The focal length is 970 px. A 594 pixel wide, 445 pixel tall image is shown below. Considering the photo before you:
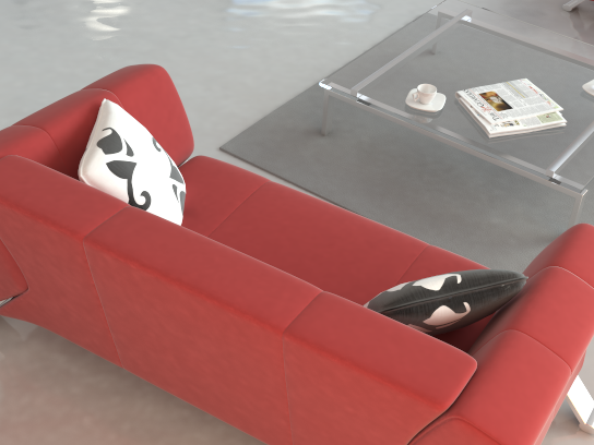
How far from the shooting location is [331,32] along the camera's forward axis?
4.98m

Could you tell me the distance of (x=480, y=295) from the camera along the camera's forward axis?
2409mm

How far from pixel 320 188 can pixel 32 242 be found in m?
1.54

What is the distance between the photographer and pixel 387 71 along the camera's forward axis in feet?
13.4

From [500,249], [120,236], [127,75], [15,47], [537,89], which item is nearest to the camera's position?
[120,236]

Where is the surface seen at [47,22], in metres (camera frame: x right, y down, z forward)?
(-1.26, -1.01, 4.90)

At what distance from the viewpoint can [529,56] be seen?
4.26 m

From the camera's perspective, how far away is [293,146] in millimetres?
4108

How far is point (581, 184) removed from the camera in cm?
351

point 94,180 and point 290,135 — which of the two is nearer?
point 94,180

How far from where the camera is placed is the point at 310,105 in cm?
438

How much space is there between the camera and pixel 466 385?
214 cm

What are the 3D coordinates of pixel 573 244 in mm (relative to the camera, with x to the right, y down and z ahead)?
(740, 60, 2584)

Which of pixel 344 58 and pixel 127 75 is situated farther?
pixel 344 58

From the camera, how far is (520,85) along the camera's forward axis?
399 cm

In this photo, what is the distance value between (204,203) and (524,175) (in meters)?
1.28

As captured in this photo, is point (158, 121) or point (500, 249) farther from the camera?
point (500, 249)

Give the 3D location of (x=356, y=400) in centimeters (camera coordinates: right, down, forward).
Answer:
(14, 41, 221)

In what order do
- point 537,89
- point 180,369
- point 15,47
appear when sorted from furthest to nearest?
point 15,47
point 537,89
point 180,369

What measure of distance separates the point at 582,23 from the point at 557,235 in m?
1.94

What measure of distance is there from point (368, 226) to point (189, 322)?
0.87 metres

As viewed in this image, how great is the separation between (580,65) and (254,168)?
1.49 m

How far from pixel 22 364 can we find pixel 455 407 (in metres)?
1.57
